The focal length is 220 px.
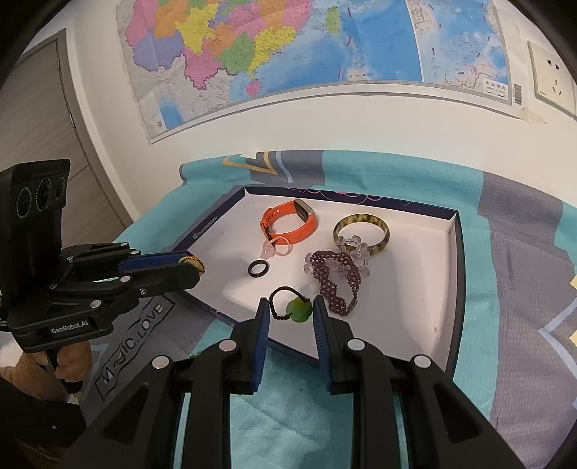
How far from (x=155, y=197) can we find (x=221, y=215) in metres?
0.78

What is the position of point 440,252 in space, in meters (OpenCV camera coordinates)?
(0.154, 0.003, 0.188)

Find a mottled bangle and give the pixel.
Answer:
(361, 229)

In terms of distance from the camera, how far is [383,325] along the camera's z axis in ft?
0.51

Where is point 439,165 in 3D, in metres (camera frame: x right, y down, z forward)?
(0.209, -0.118, 0.241)

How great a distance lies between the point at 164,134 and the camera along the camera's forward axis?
0.53 meters

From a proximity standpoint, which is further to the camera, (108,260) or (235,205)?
(235,205)

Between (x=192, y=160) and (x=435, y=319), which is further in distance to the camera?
(x=192, y=160)

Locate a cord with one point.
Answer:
[299, 310]

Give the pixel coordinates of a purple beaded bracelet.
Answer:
[335,278]

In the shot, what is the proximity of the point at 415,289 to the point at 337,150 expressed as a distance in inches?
9.84

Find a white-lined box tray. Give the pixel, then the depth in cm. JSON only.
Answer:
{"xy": [415, 289], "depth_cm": 16.9}

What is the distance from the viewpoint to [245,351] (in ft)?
0.25

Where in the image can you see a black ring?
(259, 269)

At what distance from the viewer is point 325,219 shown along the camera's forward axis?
26.5cm

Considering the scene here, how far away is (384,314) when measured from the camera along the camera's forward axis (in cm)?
16.2

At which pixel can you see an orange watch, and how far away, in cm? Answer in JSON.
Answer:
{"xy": [289, 224], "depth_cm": 27.8}

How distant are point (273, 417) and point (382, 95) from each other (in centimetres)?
37.3

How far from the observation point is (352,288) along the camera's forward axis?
16.8cm

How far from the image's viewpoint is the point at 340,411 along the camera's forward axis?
4.59 inches

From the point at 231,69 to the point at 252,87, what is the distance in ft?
0.20

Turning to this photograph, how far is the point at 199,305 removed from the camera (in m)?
0.20

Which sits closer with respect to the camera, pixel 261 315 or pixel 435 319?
pixel 261 315
